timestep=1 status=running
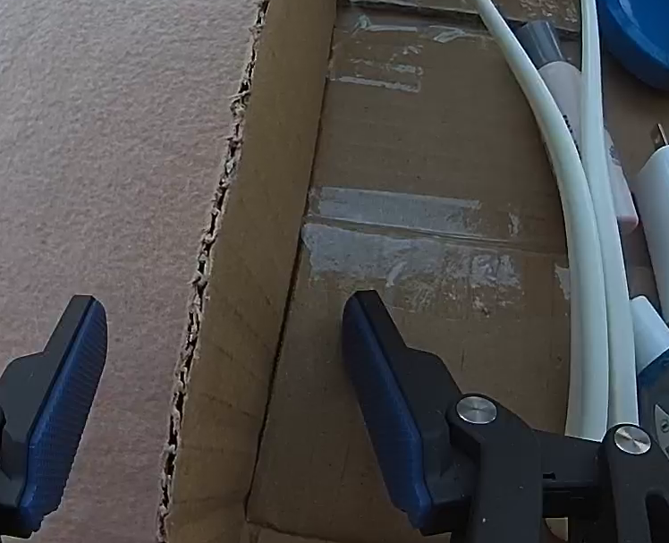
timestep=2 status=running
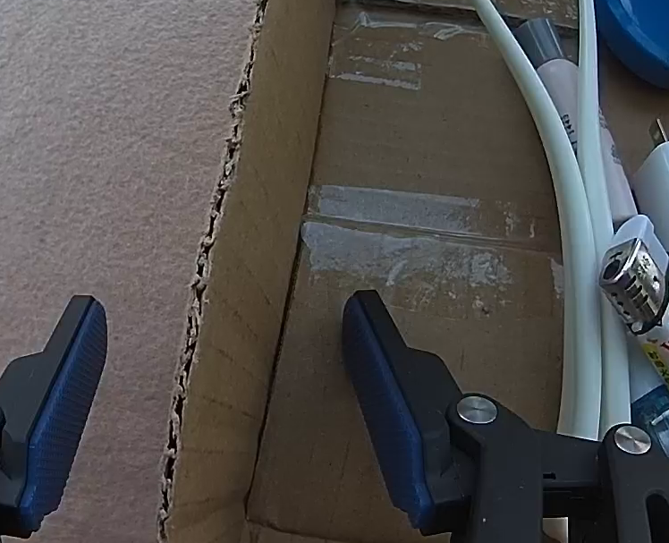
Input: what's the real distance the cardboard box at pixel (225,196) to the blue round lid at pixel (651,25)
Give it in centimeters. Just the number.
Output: 16.3
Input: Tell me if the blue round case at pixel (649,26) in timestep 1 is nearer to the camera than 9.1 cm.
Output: No
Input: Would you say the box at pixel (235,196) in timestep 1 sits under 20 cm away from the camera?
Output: Yes
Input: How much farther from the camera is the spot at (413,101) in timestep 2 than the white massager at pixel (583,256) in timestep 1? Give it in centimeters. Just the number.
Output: 3.8
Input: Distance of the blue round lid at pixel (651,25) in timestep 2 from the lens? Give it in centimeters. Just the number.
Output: 15.5
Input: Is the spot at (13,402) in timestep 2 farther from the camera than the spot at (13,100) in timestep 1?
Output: No
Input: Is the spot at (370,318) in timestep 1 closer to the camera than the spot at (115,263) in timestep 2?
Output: Yes
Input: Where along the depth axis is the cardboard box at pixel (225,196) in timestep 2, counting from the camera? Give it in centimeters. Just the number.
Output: 8.1
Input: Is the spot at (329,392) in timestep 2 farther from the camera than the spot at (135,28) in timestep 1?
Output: No
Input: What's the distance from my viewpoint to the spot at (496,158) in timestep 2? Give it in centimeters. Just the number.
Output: 15.5
